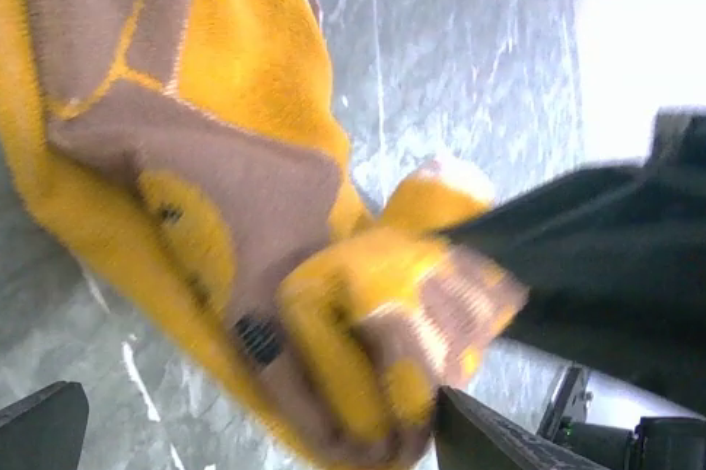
Operator question: is the cloth at (153, 70) to the gripper's left in this view? (yes/no)
Yes.
How much more forward travel do the fingers need to be level with the cloth at (153, 70)? Round it.
The approach-axis offset between the TCP and the cloth at (153, 70) is 0.09 metres.
